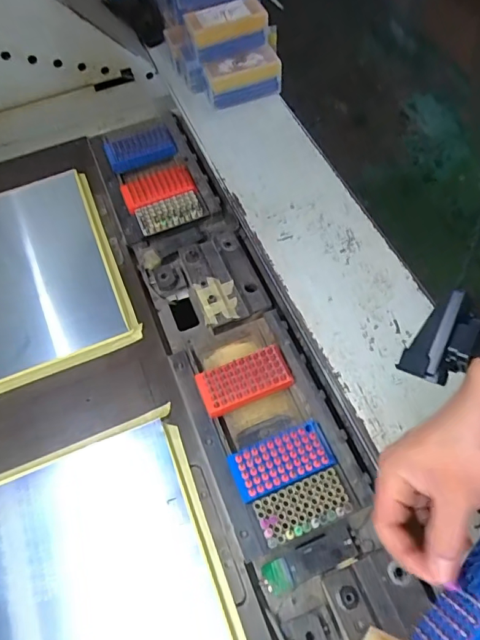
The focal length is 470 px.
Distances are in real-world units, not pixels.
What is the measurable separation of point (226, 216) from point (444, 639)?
1.983 ft

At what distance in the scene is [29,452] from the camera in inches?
22.47

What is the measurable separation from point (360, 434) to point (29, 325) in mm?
885

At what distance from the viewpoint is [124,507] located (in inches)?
20.91

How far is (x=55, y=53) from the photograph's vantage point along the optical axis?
0.796 metres

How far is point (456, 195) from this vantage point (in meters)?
1.719

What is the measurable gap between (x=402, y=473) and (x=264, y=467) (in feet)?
0.756

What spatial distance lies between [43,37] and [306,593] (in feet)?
2.913

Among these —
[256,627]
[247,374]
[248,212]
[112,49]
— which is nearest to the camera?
[256,627]

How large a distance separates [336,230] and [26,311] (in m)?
0.791

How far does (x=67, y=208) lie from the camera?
889mm

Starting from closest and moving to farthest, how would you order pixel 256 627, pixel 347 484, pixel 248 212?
pixel 256 627
pixel 347 484
pixel 248 212

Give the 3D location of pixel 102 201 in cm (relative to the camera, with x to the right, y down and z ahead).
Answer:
(-22.7, -19.6, 77.7)

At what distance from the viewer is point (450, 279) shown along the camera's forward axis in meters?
1.592

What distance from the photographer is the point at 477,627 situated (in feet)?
0.967

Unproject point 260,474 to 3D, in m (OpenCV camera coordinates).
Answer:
(0.023, 0.176, 0.535)

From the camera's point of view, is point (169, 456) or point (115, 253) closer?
point (169, 456)

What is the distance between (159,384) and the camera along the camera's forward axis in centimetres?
61.0

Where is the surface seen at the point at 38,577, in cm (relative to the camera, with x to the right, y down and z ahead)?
(-21.5, 27.5, 50.2)

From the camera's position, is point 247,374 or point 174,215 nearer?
point 247,374

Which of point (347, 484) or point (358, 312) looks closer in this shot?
point (347, 484)

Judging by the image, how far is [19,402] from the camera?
0.612 metres

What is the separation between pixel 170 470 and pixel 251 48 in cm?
66.0
